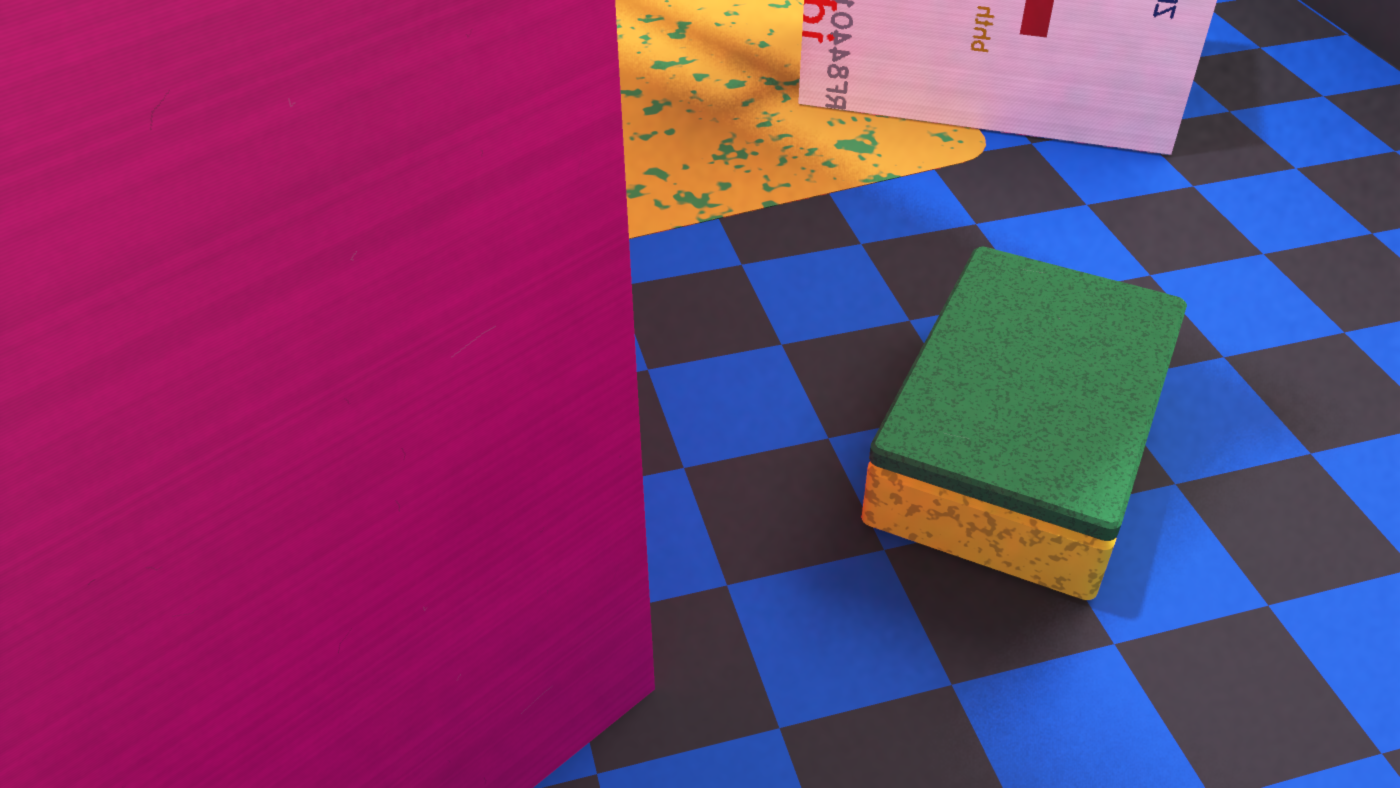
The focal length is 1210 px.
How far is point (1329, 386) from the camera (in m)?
0.331
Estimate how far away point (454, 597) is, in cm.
19.5
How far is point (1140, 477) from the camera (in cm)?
30.7
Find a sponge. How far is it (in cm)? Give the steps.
Position in the image: (1025, 420)
Opposite edges: (908, 373), (1142, 451)
Apparent size = √((1142 − 908)² + (451 − 373)²) = 247 px
True size ≈ 5.6 cm
Distance from the camera = focal length × true size ÷ apparent size = 1210 × 5.6 ÷ 247 = 27.4 cm
